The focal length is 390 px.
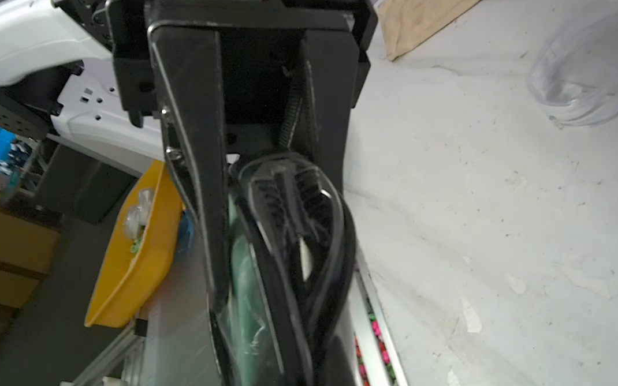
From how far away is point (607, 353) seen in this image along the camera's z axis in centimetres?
28.1

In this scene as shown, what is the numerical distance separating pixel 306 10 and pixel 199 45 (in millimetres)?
45

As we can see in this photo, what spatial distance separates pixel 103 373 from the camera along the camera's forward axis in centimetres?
82.3

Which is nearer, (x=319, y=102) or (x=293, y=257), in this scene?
(x=293, y=257)

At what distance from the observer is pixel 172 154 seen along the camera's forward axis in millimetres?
156

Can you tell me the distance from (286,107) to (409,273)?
0.303 m

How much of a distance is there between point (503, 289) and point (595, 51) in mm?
211

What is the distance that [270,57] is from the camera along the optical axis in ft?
0.465

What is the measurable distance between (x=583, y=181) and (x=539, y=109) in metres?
0.079

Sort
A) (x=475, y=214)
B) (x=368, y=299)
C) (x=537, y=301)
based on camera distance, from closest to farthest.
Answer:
1. (x=537, y=301)
2. (x=475, y=214)
3. (x=368, y=299)

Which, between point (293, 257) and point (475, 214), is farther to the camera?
point (475, 214)

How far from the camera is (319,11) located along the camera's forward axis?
0.143 meters

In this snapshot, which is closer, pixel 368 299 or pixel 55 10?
pixel 55 10

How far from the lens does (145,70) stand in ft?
0.472

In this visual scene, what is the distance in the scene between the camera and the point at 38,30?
280 mm

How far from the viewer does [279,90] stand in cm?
15.5

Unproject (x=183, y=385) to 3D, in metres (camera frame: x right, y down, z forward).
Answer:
(-0.190, 0.264, 0.618)

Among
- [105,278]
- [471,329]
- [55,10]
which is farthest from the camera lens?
[105,278]

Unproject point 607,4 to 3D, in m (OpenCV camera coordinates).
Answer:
(0.277, -0.165, 0.351)

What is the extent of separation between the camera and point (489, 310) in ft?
1.128

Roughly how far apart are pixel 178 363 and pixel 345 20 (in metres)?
0.635

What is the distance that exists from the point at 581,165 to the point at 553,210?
42mm

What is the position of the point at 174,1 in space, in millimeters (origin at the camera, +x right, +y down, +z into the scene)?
(-48, -63, 129)
